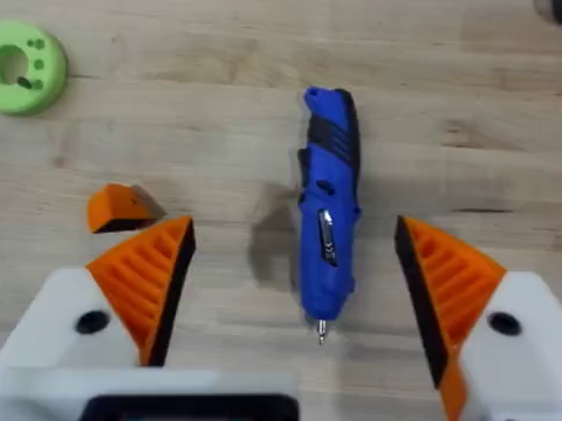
How much distance lies between the surface at (34, 275) and the surface at (545, 248), point to point?

Around 48.8 cm

Quick one: depth of the surface at (314, 285)?

Around 36.7 cm

Estimate the camera's range to the surface at (302, 387).

Around 40.9 cm

How far back from the lens is the surface at (260, 240)?

Around 41.0 cm

In the actual world, the surface at (237, 319) is how far from the surface at (260, 240)?

Around 7.9 cm

